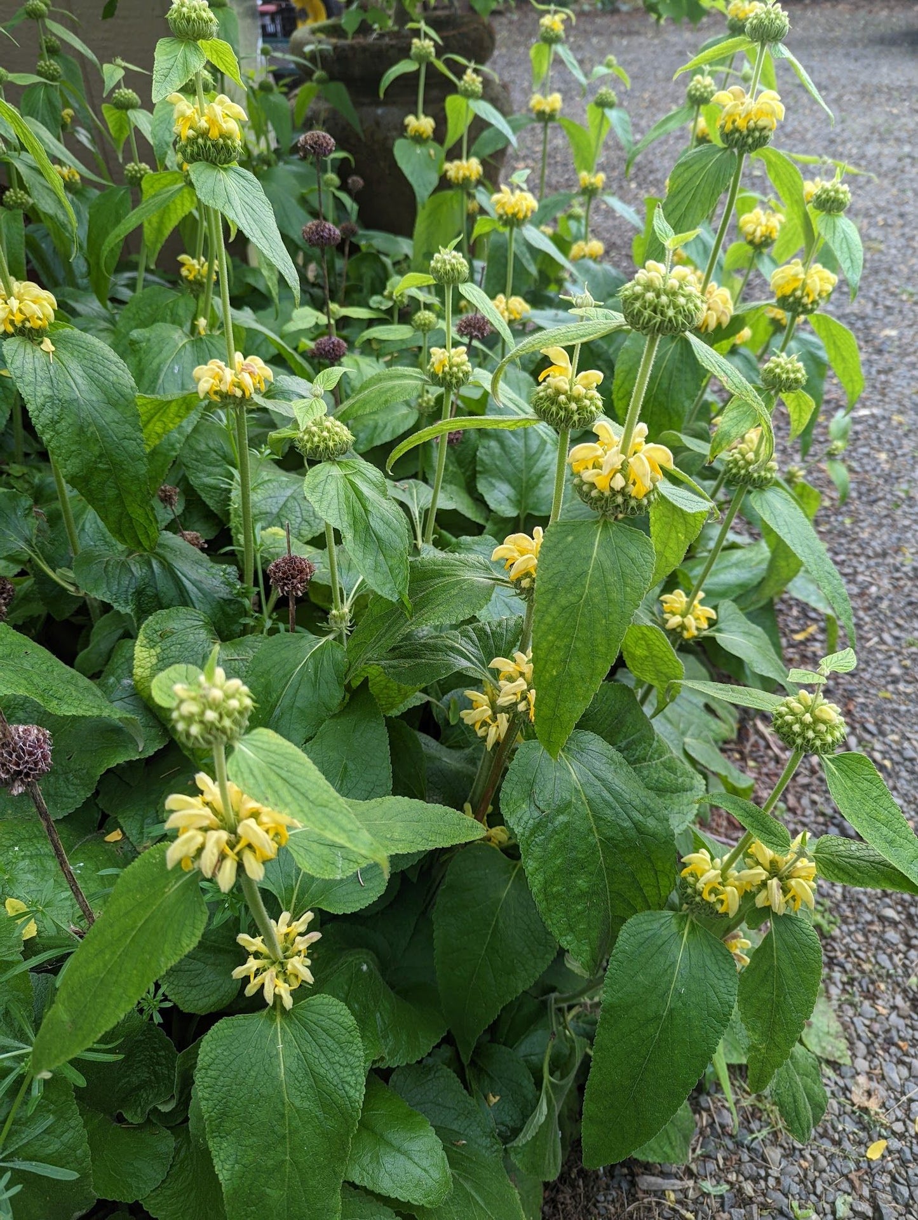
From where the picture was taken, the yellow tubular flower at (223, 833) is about 570 mm away.
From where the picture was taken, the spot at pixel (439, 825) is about 650 mm away.
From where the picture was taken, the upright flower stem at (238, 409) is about 829 mm away.
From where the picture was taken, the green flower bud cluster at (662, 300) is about 637 mm away.
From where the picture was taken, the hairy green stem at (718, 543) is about 975 mm away.
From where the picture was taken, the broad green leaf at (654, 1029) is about 718 mm away.
